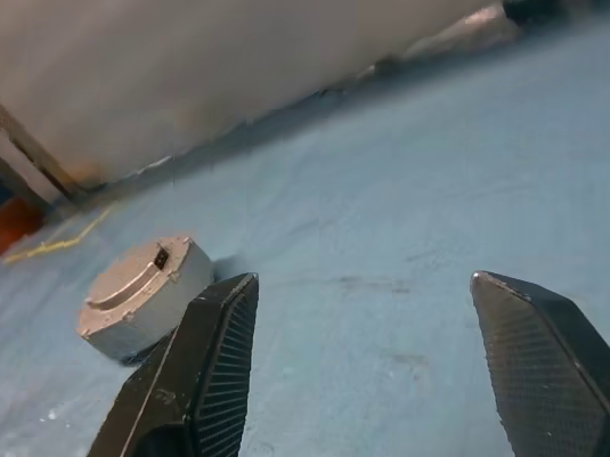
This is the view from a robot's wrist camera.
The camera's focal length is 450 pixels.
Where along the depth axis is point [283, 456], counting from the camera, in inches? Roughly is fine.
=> 7 in.
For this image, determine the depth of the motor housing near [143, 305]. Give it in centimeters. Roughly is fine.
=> 28 cm.
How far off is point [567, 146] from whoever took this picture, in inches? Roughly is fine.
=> 9 in.
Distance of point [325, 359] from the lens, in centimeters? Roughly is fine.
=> 20 cm.
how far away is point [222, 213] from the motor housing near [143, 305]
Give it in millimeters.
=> 172 mm.
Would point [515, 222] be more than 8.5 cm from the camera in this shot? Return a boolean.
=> True
